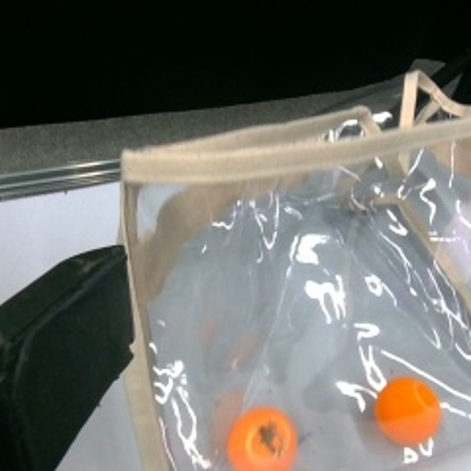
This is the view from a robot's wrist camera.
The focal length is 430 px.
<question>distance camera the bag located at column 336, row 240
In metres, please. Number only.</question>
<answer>0.367</answer>
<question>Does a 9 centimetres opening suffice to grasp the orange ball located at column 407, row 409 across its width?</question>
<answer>Yes.</answer>
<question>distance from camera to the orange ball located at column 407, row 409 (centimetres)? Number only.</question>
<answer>26.2</answer>
